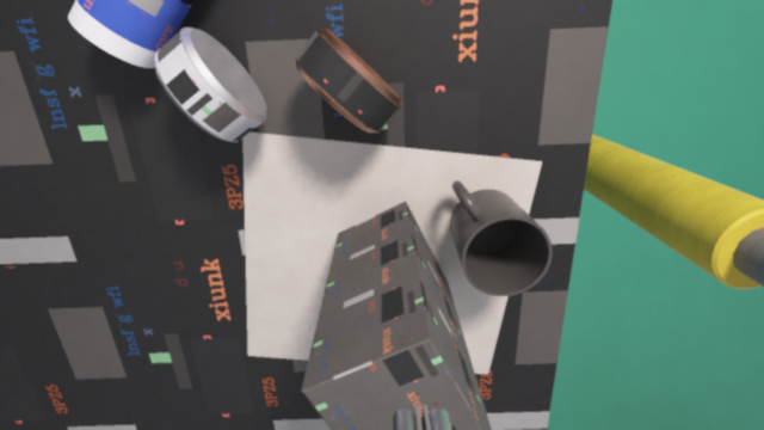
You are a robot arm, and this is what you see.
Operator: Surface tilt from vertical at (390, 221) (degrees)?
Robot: 0°
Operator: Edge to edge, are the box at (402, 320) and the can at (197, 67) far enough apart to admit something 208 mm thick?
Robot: nope
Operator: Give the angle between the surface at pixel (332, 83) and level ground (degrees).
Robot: 12°
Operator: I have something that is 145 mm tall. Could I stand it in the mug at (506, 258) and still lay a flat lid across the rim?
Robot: nope
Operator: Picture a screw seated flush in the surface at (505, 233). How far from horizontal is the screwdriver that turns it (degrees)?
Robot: 89°
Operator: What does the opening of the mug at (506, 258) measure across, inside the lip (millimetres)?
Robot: 70 mm
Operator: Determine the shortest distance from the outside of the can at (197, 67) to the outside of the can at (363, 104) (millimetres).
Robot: 46 mm
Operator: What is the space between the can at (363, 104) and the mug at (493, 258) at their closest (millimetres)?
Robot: 78 mm
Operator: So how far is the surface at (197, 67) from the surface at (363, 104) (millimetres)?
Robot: 115 mm
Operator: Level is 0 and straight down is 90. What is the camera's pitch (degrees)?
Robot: 68°
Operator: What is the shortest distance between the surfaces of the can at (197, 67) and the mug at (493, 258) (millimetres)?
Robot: 167 mm
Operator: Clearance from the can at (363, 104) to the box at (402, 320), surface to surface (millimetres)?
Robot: 80 mm
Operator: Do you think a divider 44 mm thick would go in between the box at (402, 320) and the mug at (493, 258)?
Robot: nope
